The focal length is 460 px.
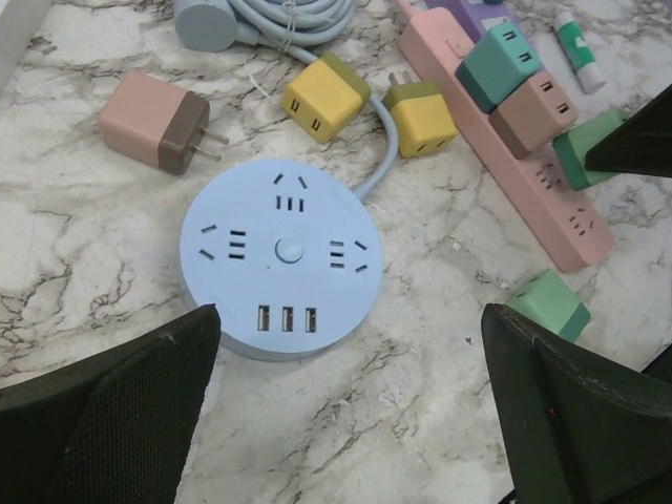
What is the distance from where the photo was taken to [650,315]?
35.7cm

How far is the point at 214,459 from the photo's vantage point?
225 mm

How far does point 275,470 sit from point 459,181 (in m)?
0.230

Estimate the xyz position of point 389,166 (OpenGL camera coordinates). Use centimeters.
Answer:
(3.5, 5.5, -29.4)

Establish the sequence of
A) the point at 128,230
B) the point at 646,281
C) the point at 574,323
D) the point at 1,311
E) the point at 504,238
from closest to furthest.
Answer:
the point at 1,311 → the point at 128,230 → the point at 574,323 → the point at 504,238 → the point at 646,281

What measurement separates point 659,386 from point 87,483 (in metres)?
0.103

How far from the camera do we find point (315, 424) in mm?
246

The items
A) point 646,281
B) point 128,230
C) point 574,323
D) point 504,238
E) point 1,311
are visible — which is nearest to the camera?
point 1,311

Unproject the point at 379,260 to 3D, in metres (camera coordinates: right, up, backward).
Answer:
(0.025, -0.005, -0.258)

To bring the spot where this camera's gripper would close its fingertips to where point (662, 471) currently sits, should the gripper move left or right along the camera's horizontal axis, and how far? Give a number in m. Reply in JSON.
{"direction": "right", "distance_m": 0.039}

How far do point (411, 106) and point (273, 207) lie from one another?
0.418 feet

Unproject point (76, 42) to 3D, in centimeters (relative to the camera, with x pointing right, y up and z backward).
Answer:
(-14.9, 12.1, -27.4)

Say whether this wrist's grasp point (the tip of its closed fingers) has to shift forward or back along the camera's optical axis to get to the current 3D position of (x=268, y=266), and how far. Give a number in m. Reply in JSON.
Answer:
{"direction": "forward", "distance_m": 0.087}

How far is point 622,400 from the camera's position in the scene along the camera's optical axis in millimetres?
68

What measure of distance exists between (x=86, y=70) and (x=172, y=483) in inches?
9.63

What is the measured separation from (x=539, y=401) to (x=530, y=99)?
0.248 meters

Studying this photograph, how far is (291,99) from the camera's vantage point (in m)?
0.292

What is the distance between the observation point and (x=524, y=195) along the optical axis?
329 mm

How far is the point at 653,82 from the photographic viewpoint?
0.476 m

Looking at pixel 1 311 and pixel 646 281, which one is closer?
pixel 1 311

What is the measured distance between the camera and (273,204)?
248 millimetres

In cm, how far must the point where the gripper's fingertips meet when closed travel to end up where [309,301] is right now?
8.9

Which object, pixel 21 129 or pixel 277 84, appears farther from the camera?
pixel 277 84

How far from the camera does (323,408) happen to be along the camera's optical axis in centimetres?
25.0

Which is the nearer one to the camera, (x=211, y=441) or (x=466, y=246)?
(x=211, y=441)

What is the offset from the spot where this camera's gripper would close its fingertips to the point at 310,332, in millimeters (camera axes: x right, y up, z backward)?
(-18, -20, -83)

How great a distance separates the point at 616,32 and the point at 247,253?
501 mm
